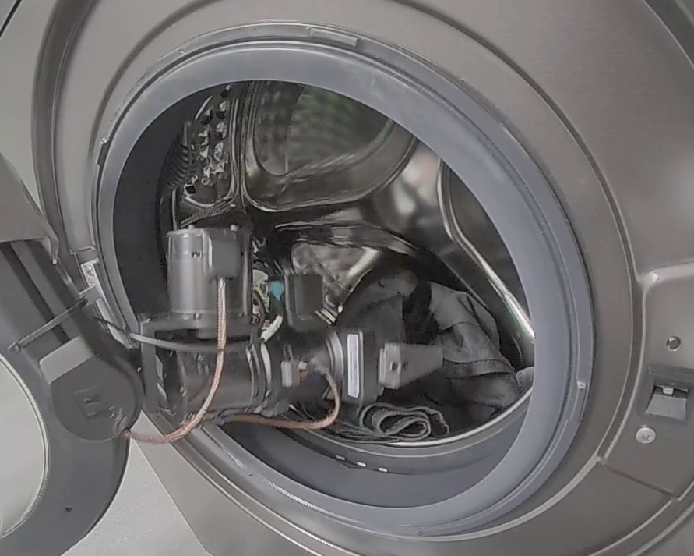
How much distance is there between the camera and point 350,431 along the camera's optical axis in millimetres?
353

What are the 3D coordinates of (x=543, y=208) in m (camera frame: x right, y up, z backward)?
(0.067, 0.025, -0.140)

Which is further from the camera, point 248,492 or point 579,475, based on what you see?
point 248,492

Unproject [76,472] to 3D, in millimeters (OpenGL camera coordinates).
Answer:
(-256, -183, -300)

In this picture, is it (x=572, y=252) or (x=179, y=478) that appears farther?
(x=179, y=478)

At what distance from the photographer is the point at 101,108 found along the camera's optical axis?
0.694 ft

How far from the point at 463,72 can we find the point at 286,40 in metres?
0.07

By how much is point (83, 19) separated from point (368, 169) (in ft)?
1.07

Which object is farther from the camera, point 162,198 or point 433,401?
point 433,401

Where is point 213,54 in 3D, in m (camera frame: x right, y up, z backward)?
(-0.051, 0.099, -0.164)

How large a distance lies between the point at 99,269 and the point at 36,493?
236 millimetres

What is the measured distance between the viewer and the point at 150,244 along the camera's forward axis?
0.30 metres

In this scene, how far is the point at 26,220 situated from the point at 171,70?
0.12 meters

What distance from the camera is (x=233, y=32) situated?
157 mm

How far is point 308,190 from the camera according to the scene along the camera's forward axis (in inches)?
20.34

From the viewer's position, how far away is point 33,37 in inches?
7.52

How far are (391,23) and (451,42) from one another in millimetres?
21

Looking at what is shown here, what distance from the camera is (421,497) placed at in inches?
10.12

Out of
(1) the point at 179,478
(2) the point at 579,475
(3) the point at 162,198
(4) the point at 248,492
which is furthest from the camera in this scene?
(1) the point at 179,478

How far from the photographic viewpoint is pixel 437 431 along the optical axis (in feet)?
1.11

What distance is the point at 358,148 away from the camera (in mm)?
462

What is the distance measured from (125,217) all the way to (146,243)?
0.125ft

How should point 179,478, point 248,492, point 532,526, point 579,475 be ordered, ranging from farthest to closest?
point 179,478 → point 248,492 → point 532,526 → point 579,475
